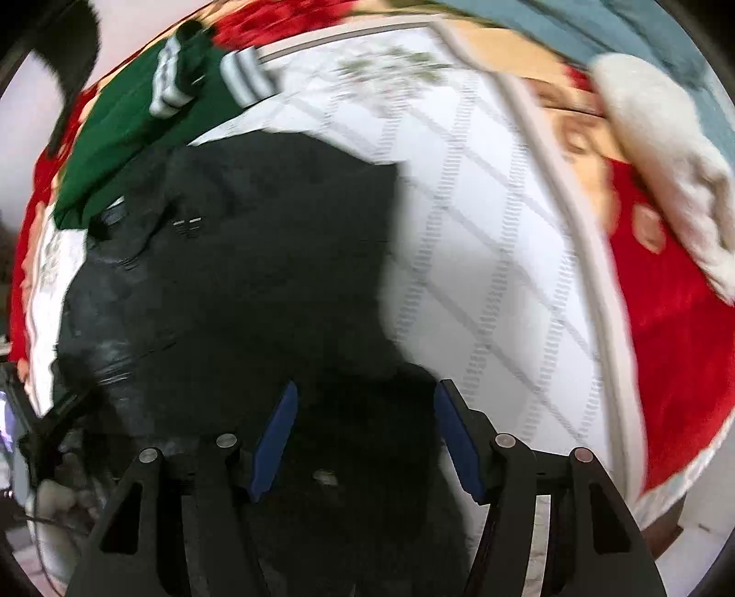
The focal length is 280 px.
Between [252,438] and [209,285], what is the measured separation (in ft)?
0.34

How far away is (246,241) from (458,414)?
143mm

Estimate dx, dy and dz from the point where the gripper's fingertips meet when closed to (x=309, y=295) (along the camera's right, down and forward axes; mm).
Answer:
(-29, -46, 20)

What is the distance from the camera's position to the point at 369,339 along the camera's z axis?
5.94 inches

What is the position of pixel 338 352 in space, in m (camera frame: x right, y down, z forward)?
(-0.012, 0.021, 0.145)

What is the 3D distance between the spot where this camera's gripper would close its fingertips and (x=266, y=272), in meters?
0.08

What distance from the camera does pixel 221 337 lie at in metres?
0.14

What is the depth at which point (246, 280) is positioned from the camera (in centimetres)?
14.7

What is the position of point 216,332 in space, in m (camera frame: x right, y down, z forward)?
(-0.078, 0.011, 0.138)

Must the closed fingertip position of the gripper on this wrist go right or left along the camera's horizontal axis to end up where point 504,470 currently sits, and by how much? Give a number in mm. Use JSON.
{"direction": "right", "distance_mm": 37}

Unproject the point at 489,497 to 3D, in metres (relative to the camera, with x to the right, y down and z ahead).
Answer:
(0.034, 0.049, 0.058)

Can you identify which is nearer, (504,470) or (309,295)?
(504,470)

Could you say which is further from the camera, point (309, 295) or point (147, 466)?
point (309, 295)

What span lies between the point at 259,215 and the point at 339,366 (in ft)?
0.35

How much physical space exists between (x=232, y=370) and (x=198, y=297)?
0.05 m

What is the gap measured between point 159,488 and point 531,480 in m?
0.10

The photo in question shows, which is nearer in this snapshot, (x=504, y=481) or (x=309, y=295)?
(x=504, y=481)

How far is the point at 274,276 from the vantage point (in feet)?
0.49

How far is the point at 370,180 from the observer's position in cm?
17.3

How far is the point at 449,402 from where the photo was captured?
0.09m

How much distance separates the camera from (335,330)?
147 mm

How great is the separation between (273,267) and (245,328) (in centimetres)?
3.7

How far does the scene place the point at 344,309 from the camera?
151 mm

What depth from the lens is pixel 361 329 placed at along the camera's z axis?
0.15 metres
